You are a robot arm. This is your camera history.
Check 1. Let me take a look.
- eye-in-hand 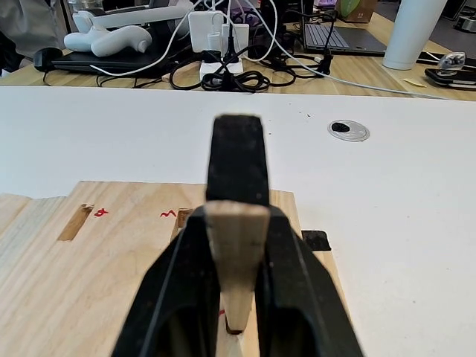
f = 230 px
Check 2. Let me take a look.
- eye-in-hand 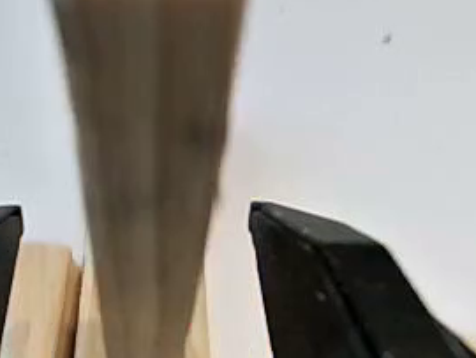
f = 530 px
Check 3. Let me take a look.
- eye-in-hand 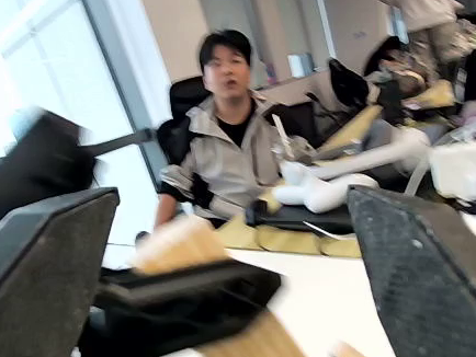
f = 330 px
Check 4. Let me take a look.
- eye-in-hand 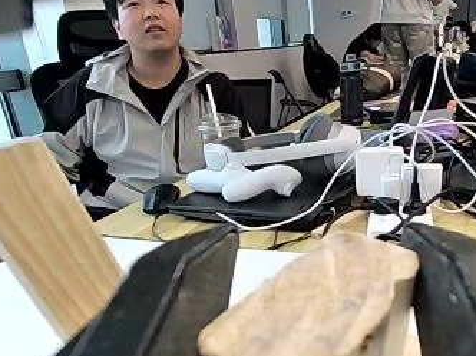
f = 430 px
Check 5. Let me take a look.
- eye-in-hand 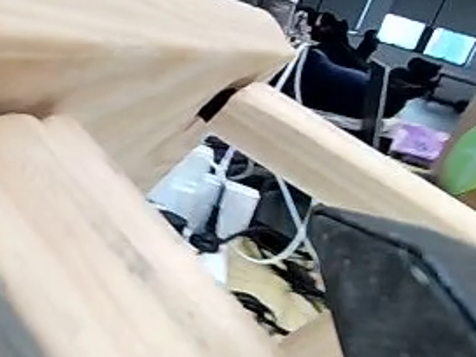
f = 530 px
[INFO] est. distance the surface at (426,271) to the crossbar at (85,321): 4.3 cm.
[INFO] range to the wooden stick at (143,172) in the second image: 5.2 cm.
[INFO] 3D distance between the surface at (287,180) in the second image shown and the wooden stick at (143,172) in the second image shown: 14.9 cm.
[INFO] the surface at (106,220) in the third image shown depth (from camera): 9.0 cm.
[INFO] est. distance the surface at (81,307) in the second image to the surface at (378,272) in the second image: 9.0 cm.
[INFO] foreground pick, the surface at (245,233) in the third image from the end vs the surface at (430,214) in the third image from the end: The surface at (430,214) in the third image from the end.
